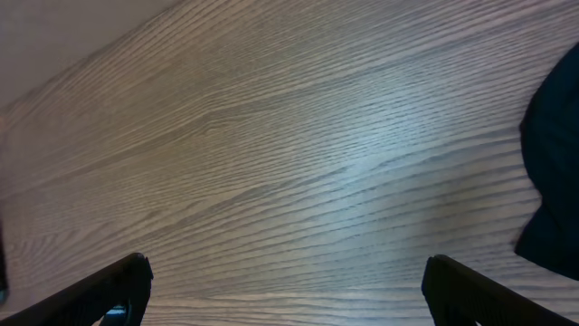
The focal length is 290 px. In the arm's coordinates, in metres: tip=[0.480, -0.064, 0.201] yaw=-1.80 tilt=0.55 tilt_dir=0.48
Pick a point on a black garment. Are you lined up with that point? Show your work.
Black garment: at (547, 244)
Going straight down, the gripper lands at: (367, 194)
Offset right in the image: about 0.141 m
Offset up in the image: about -0.032 m
Image right, in the arm's axes = (cos(yaw), sin(yaw)) = (cos(-1.80), sin(-1.80)) = (-0.227, -0.974)
Image up, in the arm's axes = (-sin(yaw), cos(yaw)) = (0.974, -0.227)
Move = offset right * image right + offset up * image up = 0.141 * (-0.227, -0.974) + (-0.032) * (0.974, -0.227) = (-0.063, -0.130) m
New position = tip + move = (0.480, -0.064) + (-0.063, -0.130) = (0.417, -0.194) m
Distance to move = sqrt((-0.063)^2 + (-0.130)^2) = 0.144 m
Lined up (within 0.02 m)? 0.144 >= 0.02, so no
